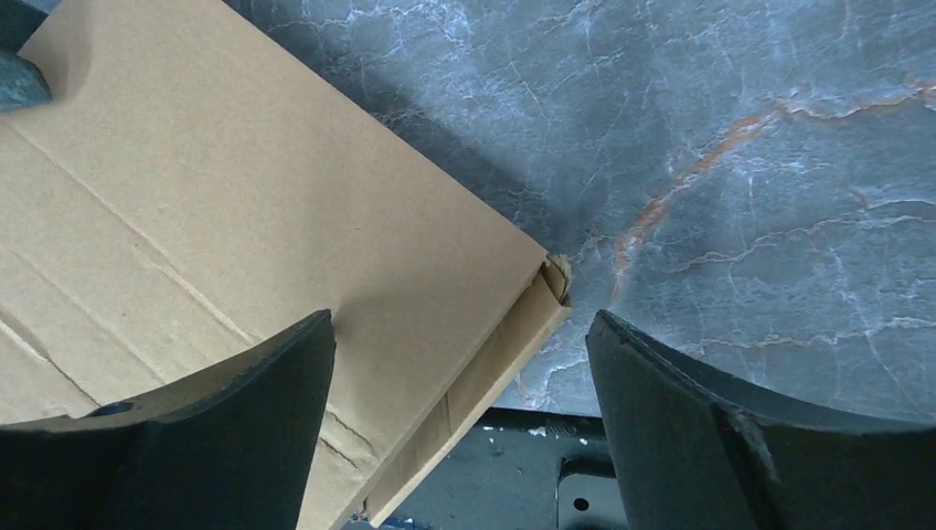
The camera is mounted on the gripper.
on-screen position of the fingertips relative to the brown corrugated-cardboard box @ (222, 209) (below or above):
Below
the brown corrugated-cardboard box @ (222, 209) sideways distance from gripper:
Left by 79 millimeters
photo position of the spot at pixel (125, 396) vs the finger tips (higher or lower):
Lower
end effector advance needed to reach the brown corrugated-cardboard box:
33 millimeters
